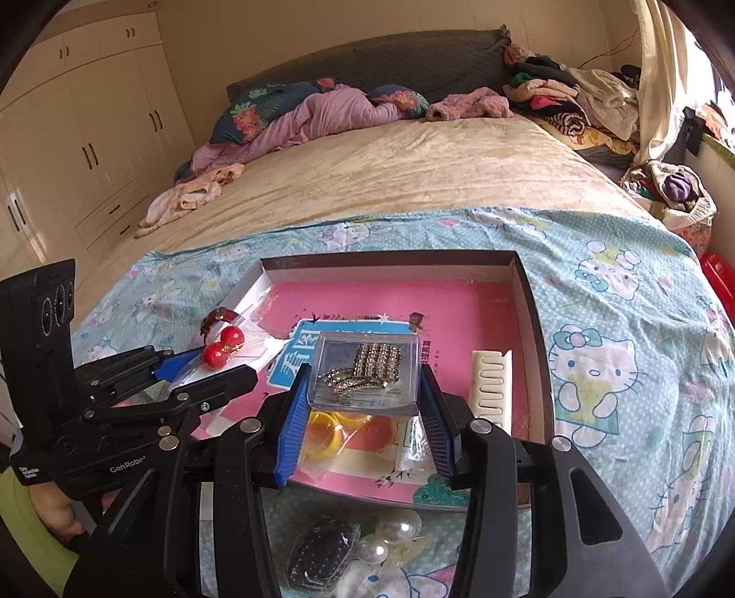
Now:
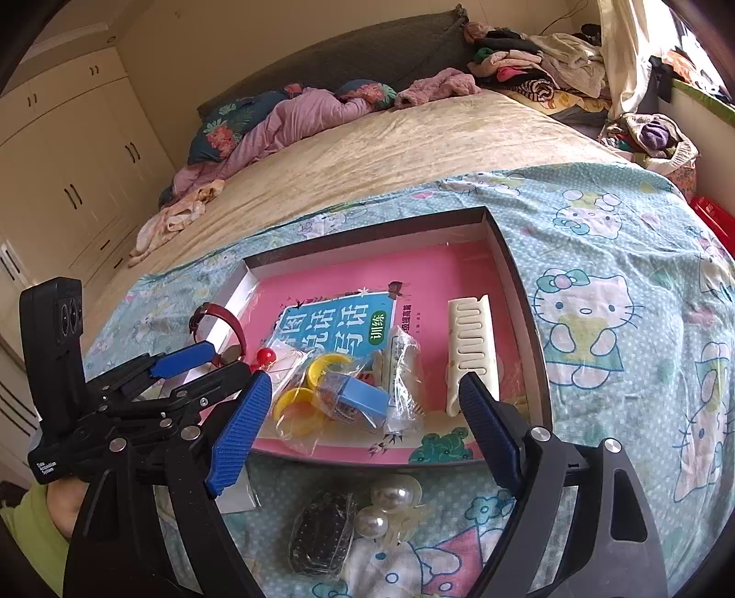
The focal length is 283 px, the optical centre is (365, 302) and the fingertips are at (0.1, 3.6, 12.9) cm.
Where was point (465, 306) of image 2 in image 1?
[490, 359]
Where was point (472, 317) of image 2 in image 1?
[495, 372]
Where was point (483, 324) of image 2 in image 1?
[504, 381]
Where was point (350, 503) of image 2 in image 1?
[357, 531]
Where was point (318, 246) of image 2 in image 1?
[340, 261]
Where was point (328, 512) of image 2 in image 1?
[332, 537]
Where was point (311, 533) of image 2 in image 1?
[311, 554]
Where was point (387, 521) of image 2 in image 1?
[388, 551]
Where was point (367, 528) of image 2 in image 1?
[368, 554]
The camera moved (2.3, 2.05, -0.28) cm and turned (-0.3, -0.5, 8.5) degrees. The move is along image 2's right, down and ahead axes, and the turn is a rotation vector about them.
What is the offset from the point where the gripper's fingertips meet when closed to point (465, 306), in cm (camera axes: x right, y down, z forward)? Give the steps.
In image 1: (490, 359)
Lens distortion: too large to triangulate
Depth ≈ 16.3 cm
Right of the camera ≈ 6.0 cm
Down from the camera ≈ 0.2 cm
Offset = (right, down, depth) - fingertips = (6.0, 0.2, 16.3) - (0.1, 3.6, 12.9) = (5.9, -3.4, 3.4) cm
Would the fingertips close on that exact spot? no
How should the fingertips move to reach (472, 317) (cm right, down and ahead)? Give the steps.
In image 1: (495, 372)
Lens distortion: too large to triangulate
Depth ≈ 15.7 cm
Right of the camera ≈ 6.2 cm
Down from the camera ≈ 0.9 cm
Offset = (right, down, depth) - fingertips = (6.2, 0.9, 15.7) - (0.1, 3.6, 12.9) = (6.1, -2.7, 2.8) cm
Would the fingertips close on that exact spot? no
